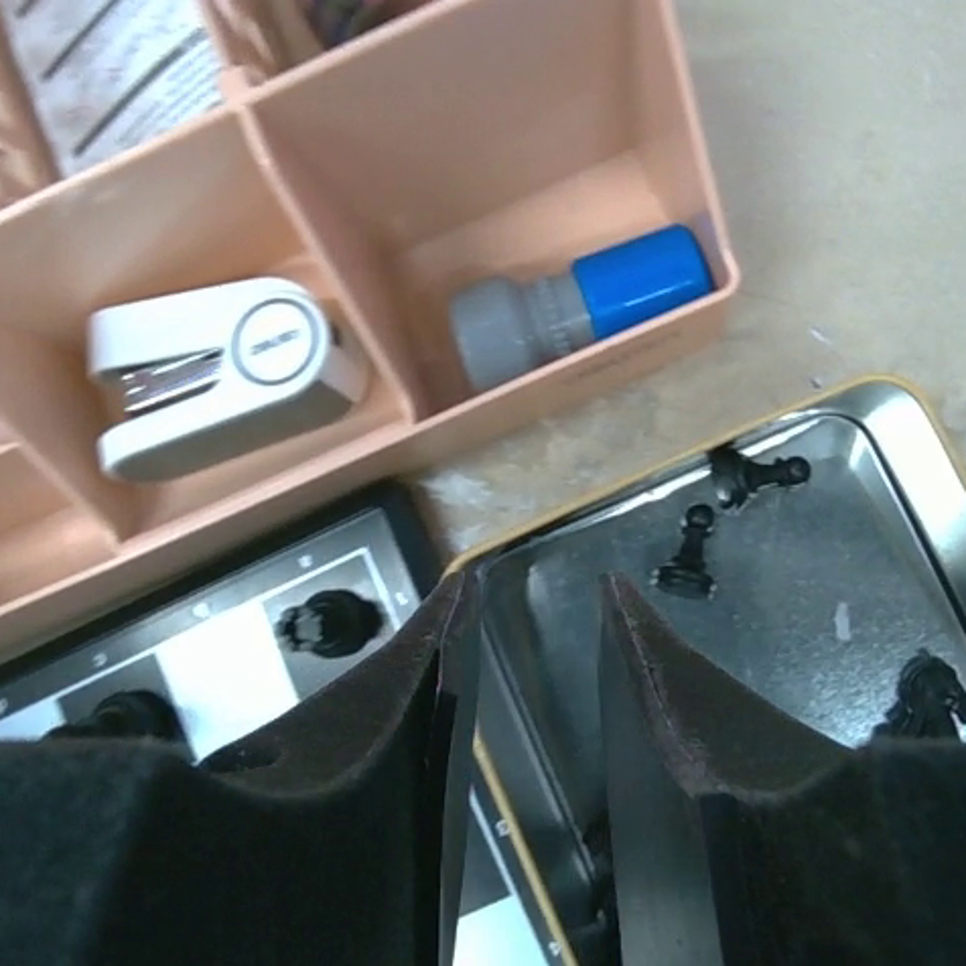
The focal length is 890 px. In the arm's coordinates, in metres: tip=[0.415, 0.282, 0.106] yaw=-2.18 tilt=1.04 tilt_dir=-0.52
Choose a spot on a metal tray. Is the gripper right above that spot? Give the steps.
Metal tray: at (861, 569)
Going straight down, the gripper lands at: (589, 603)
Error right in the image ~ 0.071 m
Error up in the image ~ 0.008 m
Image right, in the arm's axes = (cos(yaw), sin(yaw)) = (cos(-2.18), sin(-2.18)) = (-0.572, -0.820)
Image up, in the arm's axes = (-sin(yaw), cos(yaw)) = (0.820, -0.572)
Move = error right * image right + error up * image up = 0.071 * (-0.572, -0.820) + 0.008 * (0.820, -0.572) = (-0.034, -0.063) m
New position = tip + move = (0.415, 0.282) + (-0.034, -0.063) = (0.381, 0.219) m
Distance to move = sqrt((-0.034)**2 + (-0.063)**2) = 0.072 m
Lined up (within 0.02 m)? 0.072 >= 0.02, so no
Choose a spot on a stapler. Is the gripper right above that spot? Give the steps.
Stapler: at (228, 370)
Going straight down, the gripper lands at: (589, 603)
Error right in the image ~ -0.076 m
Error up in the image ~ 0.051 m
Image right, in the arm's axes = (cos(yaw), sin(yaw)) = (cos(-2.18), sin(-2.18)) = (-0.572, -0.820)
Image up, in the arm's axes = (-sin(yaw), cos(yaw)) = (0.820, -0.572)
Move = error right * image right + error up * image up = -0.076 * (-0.572, -0.820) + 0.051 * (0.820, -0.572) = (0.085, 0.033) m
New position = tip + move = (0.415, 0.282) + (0.085, 0.033) = (0.500, 0.315) m
Distance to move = sqrt(0.085**2 + 0.033**2) = 0.091 m
Lined up (within 0.02 m)? 0.091 >= 0.02, so no
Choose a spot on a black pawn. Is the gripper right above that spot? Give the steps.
Black pawn: at (682, 579)
Going straight down, the gripper lands at: (589, 603)
Error right in the image ~ 0.025 m
Error up in the image ~ 0.006 m
Image right, in the arm's axes = (cos(yaw), sin(yaw)) = (cos(-2.18), sin(-2.18)) = (-0.572, -0.820)
Image up, in the arm's axes = (-sin(yaw), cos(yaw)) = (0.820, -0.572)
Move = error right * image right + error up * image up = 0.025 * (-0.572, -0.820) + 0.006 * (0.820, -0.572) = (-0.009, -0.024) m
New position = tip + move = (0.415, 0.282) + (-0.009, -0.024) = (0.406, 0.258) m
Distance to move = sqrt((-0.009)**2 + (-0.024)**2) = 0.026 m
Lined up (within 0.02 m)? 0.026 >= 0.02, so no
